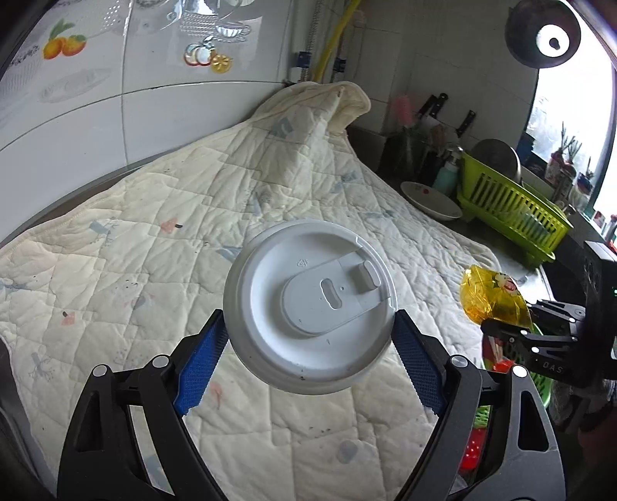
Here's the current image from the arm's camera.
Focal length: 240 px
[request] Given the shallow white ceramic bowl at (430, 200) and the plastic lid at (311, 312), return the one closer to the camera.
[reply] the plastic lid
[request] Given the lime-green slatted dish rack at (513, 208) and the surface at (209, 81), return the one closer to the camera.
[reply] the surface at (209, 81)
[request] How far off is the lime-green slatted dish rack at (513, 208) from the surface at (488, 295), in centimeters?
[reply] 49.6 centimeters
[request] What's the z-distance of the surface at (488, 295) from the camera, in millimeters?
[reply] 180 millimeters
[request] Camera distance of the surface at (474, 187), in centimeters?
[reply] 51.0 centimeters
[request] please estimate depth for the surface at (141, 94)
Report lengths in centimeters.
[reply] 21.1 centimeters
